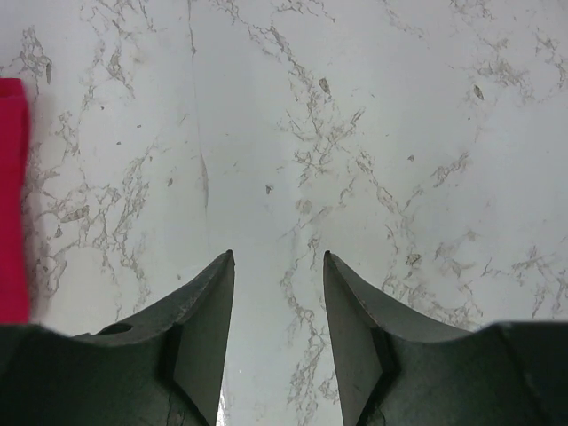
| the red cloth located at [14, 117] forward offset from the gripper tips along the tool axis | 179 mm |
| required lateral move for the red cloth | left |
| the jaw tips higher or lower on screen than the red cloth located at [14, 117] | lower |
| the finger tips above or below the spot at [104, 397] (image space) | above |
